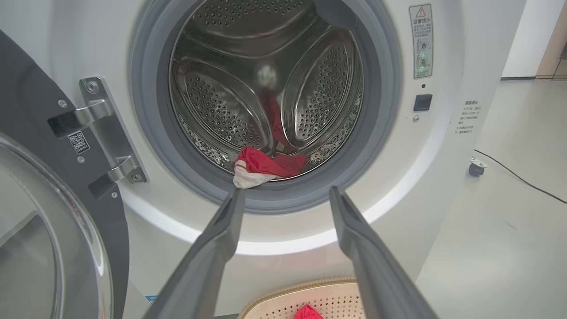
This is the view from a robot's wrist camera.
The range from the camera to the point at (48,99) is 16.9cm.
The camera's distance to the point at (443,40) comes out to 22.5cm.
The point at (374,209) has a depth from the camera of 34.5cm.
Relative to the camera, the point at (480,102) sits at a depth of 25.2cm.
